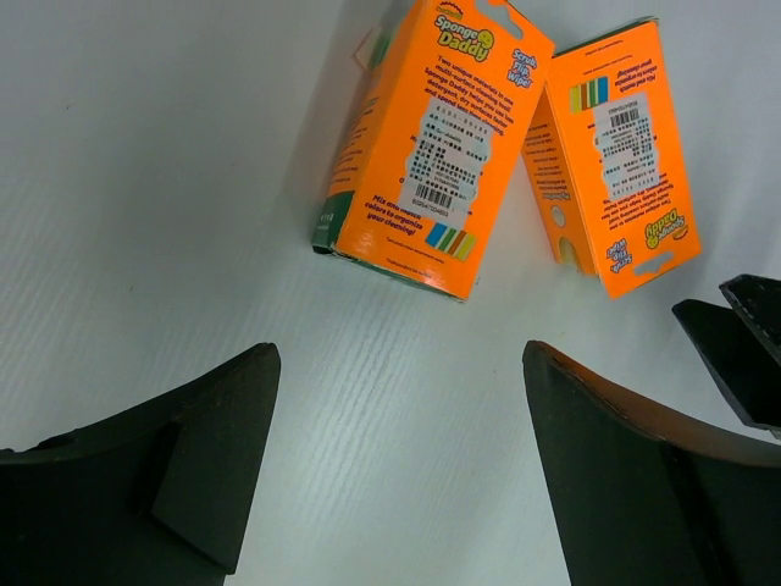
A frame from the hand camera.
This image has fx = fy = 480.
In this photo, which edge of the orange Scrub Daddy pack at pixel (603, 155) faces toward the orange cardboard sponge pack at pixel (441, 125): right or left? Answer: Left
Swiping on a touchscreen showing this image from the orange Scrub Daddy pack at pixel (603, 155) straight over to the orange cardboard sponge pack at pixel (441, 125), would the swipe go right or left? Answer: Left
